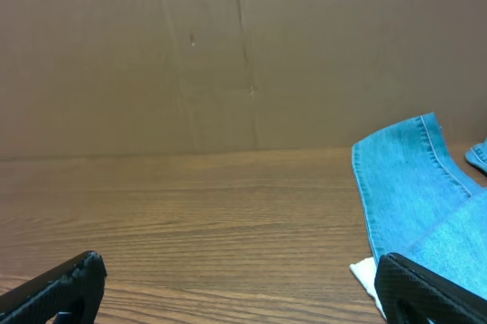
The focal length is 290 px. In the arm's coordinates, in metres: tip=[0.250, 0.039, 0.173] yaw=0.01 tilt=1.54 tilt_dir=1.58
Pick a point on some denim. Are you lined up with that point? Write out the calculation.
Denim: pixel (442, 220)
Going straight down, the gripper lands: below the picture
Gap right in the picture ~ 0.219 m
Gap up in the picture ~ 0.209 m
Picture right, in the arm's axes = (cos(yaw), sin(yaw)) = (cos(0.01), sin(0.01)) = (1.000, 0.010)
Picture up, in the arm's axes = (-sin(yaw), cos(yaw)) = (-0.010, 1.000)
Move = gap right * picture right + gap up * picture up = 0.219 * (1.000, 0.010) + 0.209 * (-0.010, 1.000) = (0.217, 0.211) m
New position = tip + move = (0.250, 0.039) + (0.217, 0.211) = (0.467, 0.250) m
Distance to move = sqrt(0.217**2 + 0.211**2) = 0.303 m
Lined up (within 0.02 m)? 0.303 >= 0.02, so no
